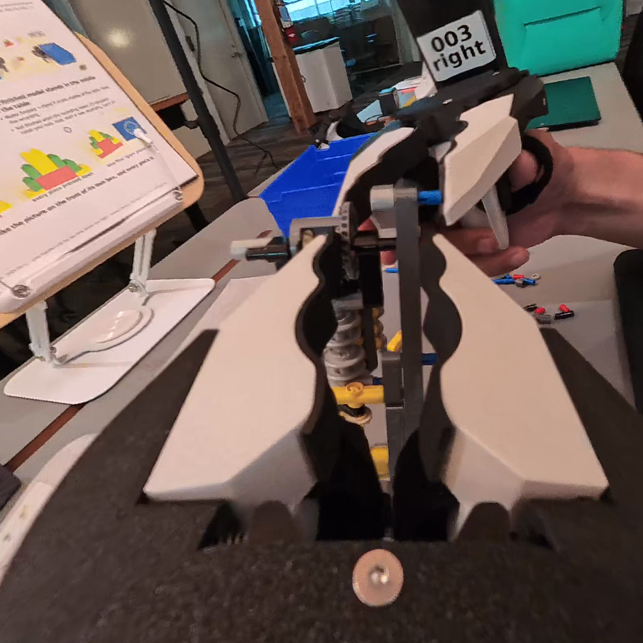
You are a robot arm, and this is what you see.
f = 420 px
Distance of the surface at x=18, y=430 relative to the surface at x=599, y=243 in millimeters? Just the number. 631
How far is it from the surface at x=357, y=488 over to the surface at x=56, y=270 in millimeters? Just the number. 396
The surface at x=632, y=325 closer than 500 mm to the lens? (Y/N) Y.
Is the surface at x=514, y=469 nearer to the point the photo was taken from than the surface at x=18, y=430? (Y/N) Y.
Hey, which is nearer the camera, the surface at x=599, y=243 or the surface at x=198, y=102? surface at x=599, y=243
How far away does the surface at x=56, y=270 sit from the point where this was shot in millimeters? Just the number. 418
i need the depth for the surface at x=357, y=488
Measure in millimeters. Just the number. 123
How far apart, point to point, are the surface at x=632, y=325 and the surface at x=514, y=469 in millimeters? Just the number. 313
